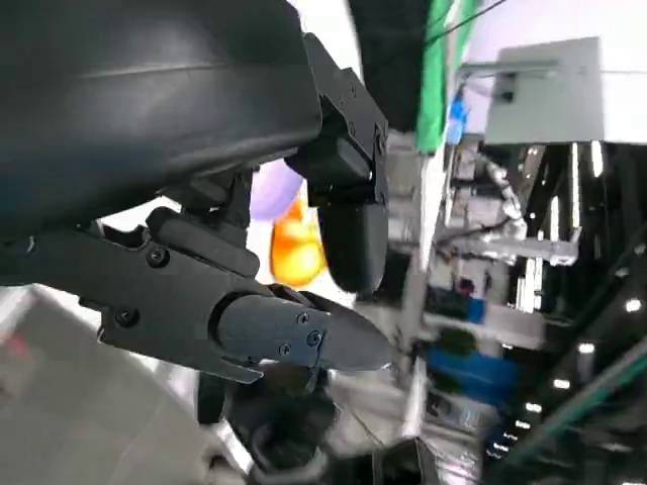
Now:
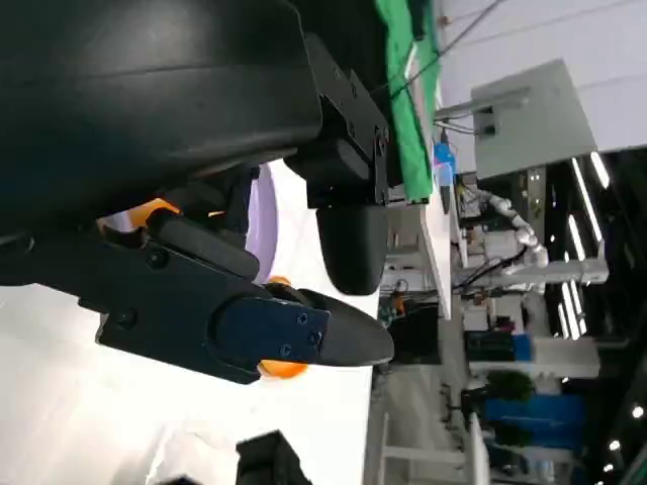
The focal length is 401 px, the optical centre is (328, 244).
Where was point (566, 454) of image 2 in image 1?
[489, 407]
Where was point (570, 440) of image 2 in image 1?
[496, 397]
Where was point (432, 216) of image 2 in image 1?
[433, 171]
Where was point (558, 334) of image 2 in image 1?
[510, 305]
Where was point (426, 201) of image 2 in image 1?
[431, 154]
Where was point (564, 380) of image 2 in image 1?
[506, 346]
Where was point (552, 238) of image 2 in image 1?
[532, 215]
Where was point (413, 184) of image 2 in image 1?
[425, 136]
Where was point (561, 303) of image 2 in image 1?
[521, 277]
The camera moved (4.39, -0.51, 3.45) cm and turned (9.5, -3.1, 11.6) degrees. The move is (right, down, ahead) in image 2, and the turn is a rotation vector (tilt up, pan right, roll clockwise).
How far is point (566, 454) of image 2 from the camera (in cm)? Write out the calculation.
Same point in image 1: (489, 407)
Lens distortion: small
Corrected for the turn = (489, 407) rotated by (-9.5, 3.1, -11.6) degrees = (569, 453)
Parallax in x = 569 - 566 = 3 px, too small to triangulate
Estimated depth: about 417.6 cm
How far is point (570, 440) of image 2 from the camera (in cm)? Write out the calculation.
Same point in image 1: (496, 397)
Lens distortion: small
Corrected for the turn = (496, 397) rotated by (-9.5, 3.1, -11.6) degrees = (574, 440)
Parallax in x = 574 - 570 = 4 px, too small to triangulate
Estimated depth: about 417.6 cm
